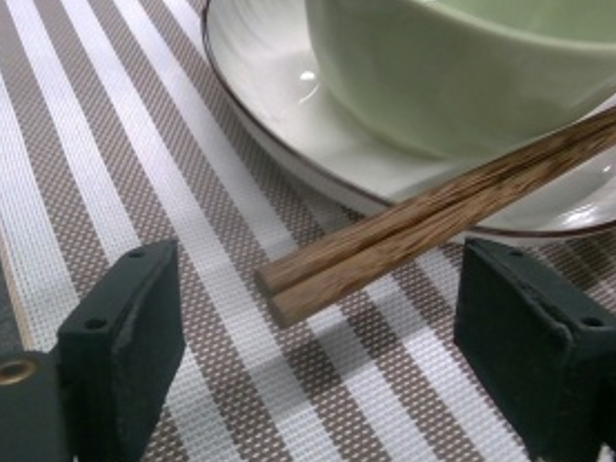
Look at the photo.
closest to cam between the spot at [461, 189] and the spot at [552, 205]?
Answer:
the spot at [461, 189]
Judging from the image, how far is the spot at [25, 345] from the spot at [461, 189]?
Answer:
~12.3 centimetres
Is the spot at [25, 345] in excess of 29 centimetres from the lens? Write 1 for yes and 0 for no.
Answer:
0
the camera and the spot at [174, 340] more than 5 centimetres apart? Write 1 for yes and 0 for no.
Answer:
1
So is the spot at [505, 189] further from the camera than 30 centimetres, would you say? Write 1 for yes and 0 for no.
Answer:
0
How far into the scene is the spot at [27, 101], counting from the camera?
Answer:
~17.5 centimetres
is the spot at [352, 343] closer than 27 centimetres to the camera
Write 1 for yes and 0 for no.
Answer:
1
